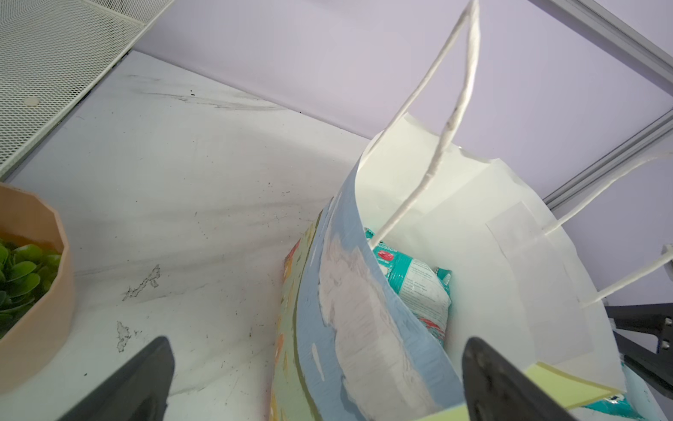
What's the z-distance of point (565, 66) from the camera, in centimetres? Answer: 61.4 cm
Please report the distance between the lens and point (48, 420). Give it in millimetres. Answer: 242 mm
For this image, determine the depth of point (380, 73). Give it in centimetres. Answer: 60.9 cm
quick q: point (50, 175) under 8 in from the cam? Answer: No
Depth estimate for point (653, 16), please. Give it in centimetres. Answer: 54.2 cm
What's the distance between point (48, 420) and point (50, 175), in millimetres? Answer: 254 mm
